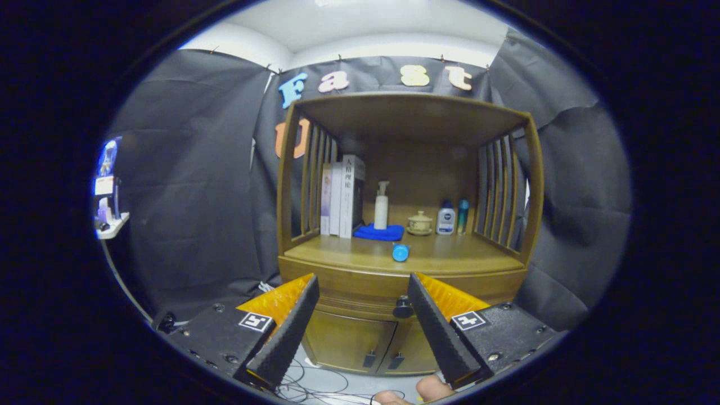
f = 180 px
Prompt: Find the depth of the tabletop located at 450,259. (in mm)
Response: 356mm

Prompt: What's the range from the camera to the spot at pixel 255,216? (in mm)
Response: 1030mm

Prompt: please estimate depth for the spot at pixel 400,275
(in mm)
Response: 305mm

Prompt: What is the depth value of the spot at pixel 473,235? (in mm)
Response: 553mm

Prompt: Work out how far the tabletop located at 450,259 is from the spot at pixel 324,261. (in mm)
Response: 273mm

